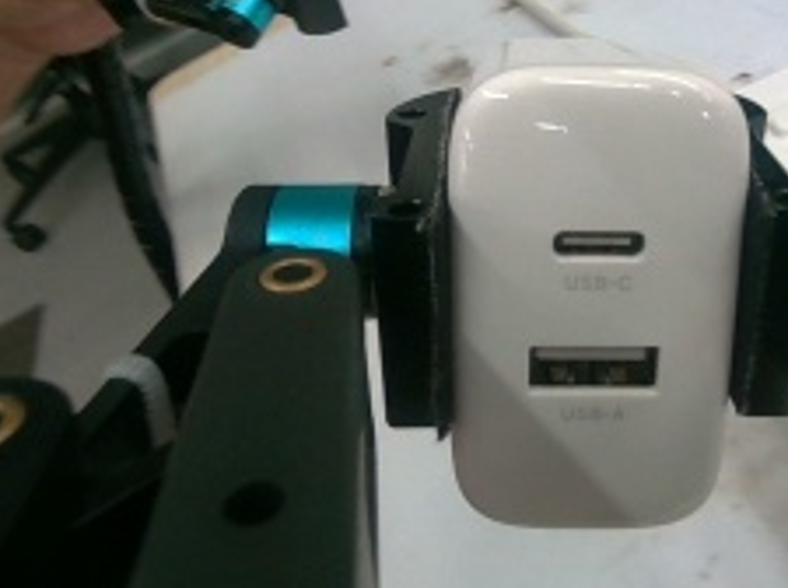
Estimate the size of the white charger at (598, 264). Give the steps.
Real span ≈ 5.7 cm
Edge pixels: (598, 68), (598, 526)
Span in pixels = 526 - 68 = 458 px
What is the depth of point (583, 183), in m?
0.09
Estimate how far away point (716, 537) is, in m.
0.19
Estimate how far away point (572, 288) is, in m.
0.09
